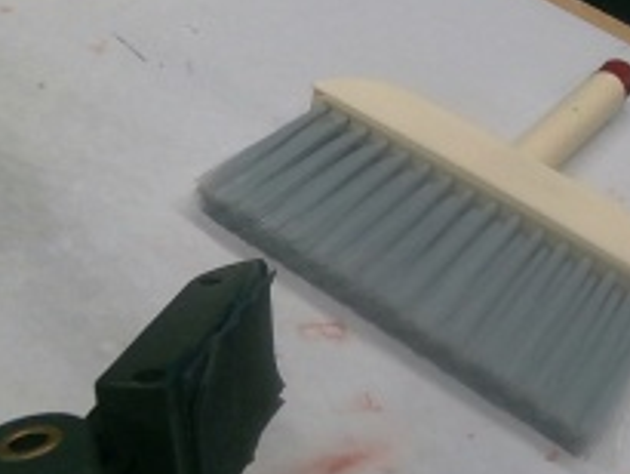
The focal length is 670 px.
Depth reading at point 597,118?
Around 11.8 inches.
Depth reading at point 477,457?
Around 6.9 inches.
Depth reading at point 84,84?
Around 10.9 inches.
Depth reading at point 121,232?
Around 8.7 inches.
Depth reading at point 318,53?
Around 13.2 inches.
